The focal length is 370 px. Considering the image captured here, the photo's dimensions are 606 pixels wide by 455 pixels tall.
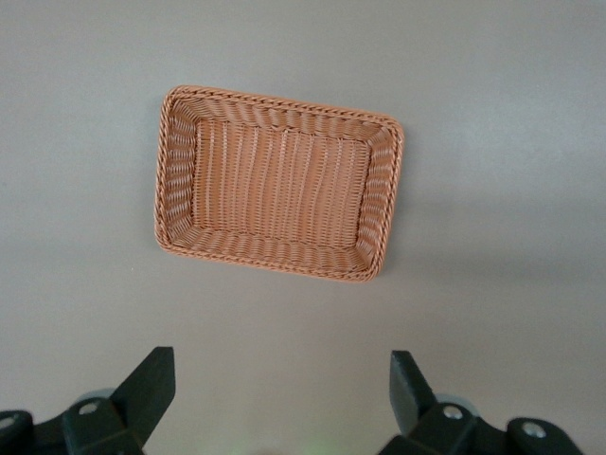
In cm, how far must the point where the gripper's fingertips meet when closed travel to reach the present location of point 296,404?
55.6

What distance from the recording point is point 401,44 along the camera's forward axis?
547mm

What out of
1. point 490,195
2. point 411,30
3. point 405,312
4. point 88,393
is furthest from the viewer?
point 88,393

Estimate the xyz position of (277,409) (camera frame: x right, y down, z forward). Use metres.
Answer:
(-0.051, 0.324, 0.664)

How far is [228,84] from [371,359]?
0.513 m

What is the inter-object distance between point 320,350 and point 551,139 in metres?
0.505

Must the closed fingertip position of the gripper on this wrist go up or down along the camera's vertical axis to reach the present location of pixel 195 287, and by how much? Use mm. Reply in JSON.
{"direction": "down", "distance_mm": 34}

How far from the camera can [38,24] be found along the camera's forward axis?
55.6cm

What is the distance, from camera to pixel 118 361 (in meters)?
0.657

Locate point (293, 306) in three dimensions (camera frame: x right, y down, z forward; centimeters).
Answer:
(-2.2, 12.8, 62.8)

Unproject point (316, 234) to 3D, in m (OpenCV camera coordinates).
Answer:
(0.017, 0.005, 0.599)

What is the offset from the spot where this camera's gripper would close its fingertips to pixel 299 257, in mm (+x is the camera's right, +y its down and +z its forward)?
(1, -22, 409)

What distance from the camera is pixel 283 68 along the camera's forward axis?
55.8 cm

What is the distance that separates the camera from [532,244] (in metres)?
0.595

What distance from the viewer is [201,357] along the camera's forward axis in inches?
25.61

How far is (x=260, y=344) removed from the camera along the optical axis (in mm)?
642

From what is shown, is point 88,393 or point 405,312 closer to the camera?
point 405,312

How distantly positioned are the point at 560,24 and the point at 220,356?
75.2cm

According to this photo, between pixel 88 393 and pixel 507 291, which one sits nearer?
pixel 507 291

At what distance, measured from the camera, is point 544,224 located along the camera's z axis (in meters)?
0.589

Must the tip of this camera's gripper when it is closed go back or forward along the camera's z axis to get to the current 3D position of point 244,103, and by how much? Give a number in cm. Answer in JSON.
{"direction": "forward", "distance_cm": 35.2}

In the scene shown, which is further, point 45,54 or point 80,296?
point 80,296

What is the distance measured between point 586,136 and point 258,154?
20.10 inches

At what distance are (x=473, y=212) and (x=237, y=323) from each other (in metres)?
0.436

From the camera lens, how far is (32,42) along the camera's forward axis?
56.1 centimetres

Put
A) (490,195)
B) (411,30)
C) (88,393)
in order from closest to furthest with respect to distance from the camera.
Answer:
1. (411,30)
2. (490,195)
3. (88,393)

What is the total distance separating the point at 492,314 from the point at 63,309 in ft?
2.441
